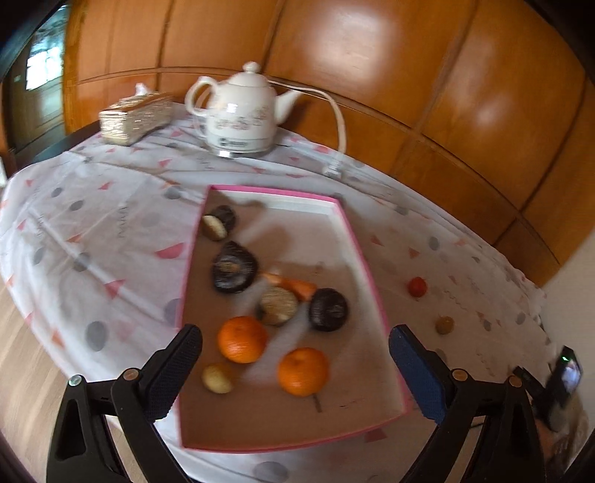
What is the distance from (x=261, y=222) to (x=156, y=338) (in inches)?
7.64

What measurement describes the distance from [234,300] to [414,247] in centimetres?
32.6

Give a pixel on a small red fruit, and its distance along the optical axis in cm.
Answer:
(416, 287), 28.7 cm

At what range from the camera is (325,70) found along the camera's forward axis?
1.218 ft

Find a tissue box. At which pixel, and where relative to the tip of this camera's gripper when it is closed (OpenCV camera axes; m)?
[134, 118], offset (-0.364, -0.352, 0.214)

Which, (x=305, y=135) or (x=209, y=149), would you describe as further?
(x=305, y=135)

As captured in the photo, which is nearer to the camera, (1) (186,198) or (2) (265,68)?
(1) (186,198)

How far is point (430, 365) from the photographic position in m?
0.07

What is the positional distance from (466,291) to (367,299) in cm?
27.8

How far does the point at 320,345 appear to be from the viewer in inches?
8.21

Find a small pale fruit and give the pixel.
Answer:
(218,377)

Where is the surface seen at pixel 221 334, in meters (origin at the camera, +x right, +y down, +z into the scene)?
(-0.057, 0.059, 0.164)

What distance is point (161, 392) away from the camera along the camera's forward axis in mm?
62

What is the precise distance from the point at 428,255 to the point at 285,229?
0.915 feet

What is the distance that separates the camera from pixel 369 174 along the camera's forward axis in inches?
19.01

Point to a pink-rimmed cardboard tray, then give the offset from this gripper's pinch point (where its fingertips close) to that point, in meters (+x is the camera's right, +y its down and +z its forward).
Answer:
(310, 238), offset (0.019, -0.062, 0.171)

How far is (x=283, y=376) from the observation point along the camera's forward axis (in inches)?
6.26

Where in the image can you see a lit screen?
[567,375]

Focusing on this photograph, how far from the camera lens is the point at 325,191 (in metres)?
0.37

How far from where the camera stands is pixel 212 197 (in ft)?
0.95

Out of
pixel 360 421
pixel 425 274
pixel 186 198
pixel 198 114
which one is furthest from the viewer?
pixel 198 114

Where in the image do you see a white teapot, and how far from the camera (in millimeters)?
(242, 111), 343 millimeters

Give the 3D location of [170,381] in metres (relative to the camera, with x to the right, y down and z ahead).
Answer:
(-0.049, 0.048, 0.070)
